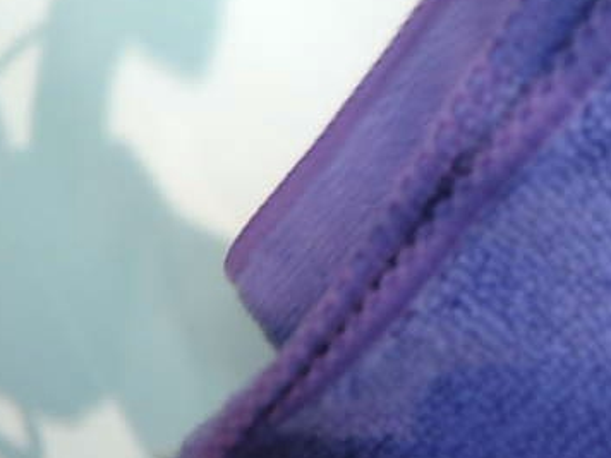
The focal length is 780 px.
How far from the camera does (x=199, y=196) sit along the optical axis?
20.0 cm

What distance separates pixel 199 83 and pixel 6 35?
0.083 metres

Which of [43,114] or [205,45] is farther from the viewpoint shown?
[43,114]

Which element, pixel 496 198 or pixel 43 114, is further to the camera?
pixel 43 114

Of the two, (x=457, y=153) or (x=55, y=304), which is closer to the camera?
(x=457, y=153)

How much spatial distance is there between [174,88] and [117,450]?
0.105 meters

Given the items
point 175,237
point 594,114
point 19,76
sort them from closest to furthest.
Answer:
point 594,114 < point 175,237 < point 19,76

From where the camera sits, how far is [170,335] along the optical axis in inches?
8.30

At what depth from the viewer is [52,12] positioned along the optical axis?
22.5cm

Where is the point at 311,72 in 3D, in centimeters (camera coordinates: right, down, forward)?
(0.1, -3.6, 17.7)

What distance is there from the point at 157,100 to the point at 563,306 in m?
0.128

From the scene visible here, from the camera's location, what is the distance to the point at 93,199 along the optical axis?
0.732 feet

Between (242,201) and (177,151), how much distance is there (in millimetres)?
25

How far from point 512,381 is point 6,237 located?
184mm

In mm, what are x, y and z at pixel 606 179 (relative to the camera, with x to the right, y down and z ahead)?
(42, -7, 111)

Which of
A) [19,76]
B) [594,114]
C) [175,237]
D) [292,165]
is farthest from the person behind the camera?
[19,76]

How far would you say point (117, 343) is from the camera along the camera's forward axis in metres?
0.223

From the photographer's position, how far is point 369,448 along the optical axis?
0.117 m

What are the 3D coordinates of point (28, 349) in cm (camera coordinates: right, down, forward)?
(-8.7, 3.8, 24.7)

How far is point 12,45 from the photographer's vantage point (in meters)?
0.237

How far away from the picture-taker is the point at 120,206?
8.54 inches

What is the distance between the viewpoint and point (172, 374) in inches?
8.34
